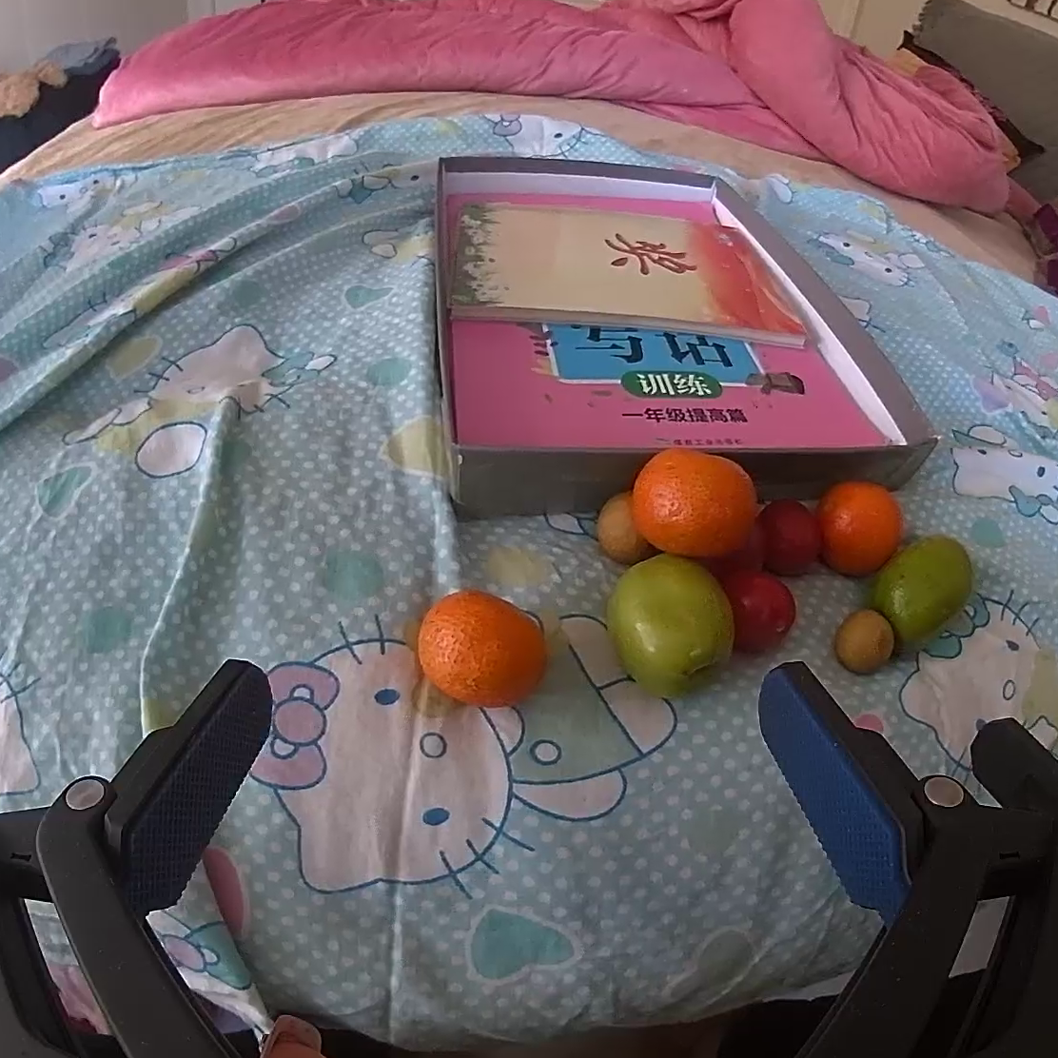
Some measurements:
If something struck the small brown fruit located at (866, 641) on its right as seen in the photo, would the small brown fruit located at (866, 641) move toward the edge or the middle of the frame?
the middle
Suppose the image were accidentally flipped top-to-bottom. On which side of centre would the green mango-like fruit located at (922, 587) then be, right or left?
right
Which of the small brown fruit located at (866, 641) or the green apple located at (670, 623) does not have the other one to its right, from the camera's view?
the small brown fruit
